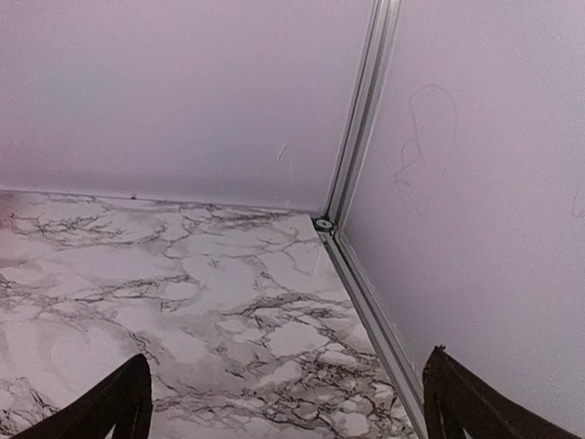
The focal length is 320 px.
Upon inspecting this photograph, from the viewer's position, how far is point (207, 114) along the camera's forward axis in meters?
0.449

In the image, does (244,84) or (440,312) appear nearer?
(440,312)

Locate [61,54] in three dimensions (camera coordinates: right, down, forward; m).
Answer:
(-0.339, -0.247, 0.352)

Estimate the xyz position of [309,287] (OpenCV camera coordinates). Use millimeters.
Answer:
(27, 79, 348)

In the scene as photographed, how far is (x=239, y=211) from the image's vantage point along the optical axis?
0.476 metres

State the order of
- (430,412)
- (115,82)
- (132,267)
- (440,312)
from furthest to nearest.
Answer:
1. (115,82)
2. (132,267)
3. (440,312)
4. (430,412)

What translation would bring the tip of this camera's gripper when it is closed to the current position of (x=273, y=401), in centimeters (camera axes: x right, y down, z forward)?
(-1.0, 9.0, 12.0)

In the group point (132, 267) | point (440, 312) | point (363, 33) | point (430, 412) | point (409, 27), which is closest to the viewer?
point (430, 412)

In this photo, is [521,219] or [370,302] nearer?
[521,219]

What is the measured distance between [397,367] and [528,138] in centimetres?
24.8

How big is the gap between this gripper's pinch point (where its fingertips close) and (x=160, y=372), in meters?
0.173

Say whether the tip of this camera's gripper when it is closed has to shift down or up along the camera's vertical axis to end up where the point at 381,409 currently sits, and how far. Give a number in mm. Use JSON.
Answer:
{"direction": "down", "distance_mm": 106}

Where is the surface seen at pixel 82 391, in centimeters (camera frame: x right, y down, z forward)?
(-15.2, 13.1, 17.8)

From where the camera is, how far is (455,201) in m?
0.288

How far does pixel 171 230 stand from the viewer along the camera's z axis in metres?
0.398

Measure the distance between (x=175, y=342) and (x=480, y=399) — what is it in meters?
0.243

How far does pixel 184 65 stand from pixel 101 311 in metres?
0.345

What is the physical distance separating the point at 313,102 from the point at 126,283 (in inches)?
14.47

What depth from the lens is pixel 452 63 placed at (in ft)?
0.949

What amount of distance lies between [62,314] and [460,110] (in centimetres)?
44.2

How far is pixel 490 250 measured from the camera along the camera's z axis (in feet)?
0.778

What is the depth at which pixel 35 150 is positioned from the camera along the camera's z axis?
0.408m

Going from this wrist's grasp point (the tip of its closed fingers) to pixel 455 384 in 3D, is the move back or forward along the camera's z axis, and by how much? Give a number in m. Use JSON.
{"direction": "back", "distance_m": 0.021}

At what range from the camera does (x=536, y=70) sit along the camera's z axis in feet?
0.602

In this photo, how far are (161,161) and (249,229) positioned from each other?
0.182 meters

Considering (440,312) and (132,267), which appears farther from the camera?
(132,267)

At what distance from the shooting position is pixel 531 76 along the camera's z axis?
0.620 ft
